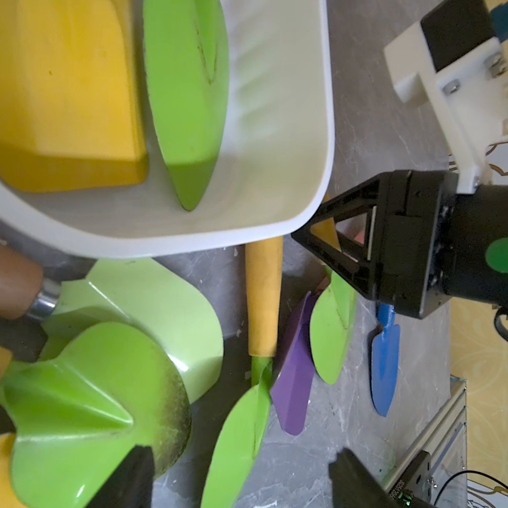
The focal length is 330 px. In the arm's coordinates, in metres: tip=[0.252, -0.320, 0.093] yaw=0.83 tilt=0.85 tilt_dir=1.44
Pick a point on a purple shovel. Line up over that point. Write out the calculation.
Purple shovel: at (293, 372)
Where the gripper would land: (135, 403)
Error right in the image ≈ 0.121 m
Error up in the image ≈ -0.012 m (as if seen from straight overhead; perspective puts the point's pixel above the landing spot)
Image right, in the arm's axes = (cos(yaw), sin(yaw)) = (cos(0.83), sin(0.83)) = (0.675, 0.738)
Image up, in the arm's axes = (-sin(yaw), cos(yaw)) = (-0.738, 0.675)
Move = error right * image right + error up * image up = 0.121 * (0.675, 0.738) + (-0.012) * (-0.738, 0.675) = (0.091, 0.081) m
New position = tip + move = (0.252, -0.320) + (0.091, 0.081) = (0.343, -0.239) m
Distance to move = sqrt(0.091^2 + 0.081^2) = 0.122 m
Lined up to begin with (within 0.02 m)? 0.122 >= 0.02, so no
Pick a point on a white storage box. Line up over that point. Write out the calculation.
White storage box: at (263, 196)
Where the gripper would land: (135, 403)
Error right in the image ≈ 0.069 m
Error up in the image ≈ 0.092 m
Image right, in the arm's axes = (cos(yaw), sin(yaw)) = (cos(0.83), sin(0.83)) = (0.675, 0.738)
Image up, in the arm's axes = (-sin(yaw), cos(yaw)) = (-0.738, 0.675)
Move = error right * image right + error up * image up = 0.069 * (0.675, 0.738) + 0.092 * (-0.738, 0.675) = (-0.021, 0.113) m
New position = tip + move = (0.252, -0.320) + (-0.021, 0.113) = (0.231, -0.207) m
Distance to move = sqrt((-0.021)^2 + 0.113^2) = 0.115 m
Lined up to begin with (within 0.02 m)? 0.115 >= 0.02, so no
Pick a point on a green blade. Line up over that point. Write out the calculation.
Green blade: at (241, 437)
Where the gripper would land: (135, 403)
Error right in the image ≈ 0.061 m
Error up in the image ≈ -0.032 m
Image right, in the arm's axes = (cos(yaw), sin(yaw)) = (cos(0.83), sin(0.83)) = (0.675, 0.738)
Image up, in the arm's axes = (-sin(yaw), cos(yaw)) = (-0.738, 0.675)
Move = error right * image right + error up * image up = 0.061 * (0.675, 0.738) + (-0.032) * (-0.738, 0.675) = (0.065, 0.023) m
New position = tip + move = (0.252, -0.320) + (0.065, 0.023) = (0.317, -0.297) m
Distance to move = sqrt(0.065^2 + 0.023^2) = 0.069 m
Lined up to begin with (within 0.02 m)? 0.069 >= 0.02, so no
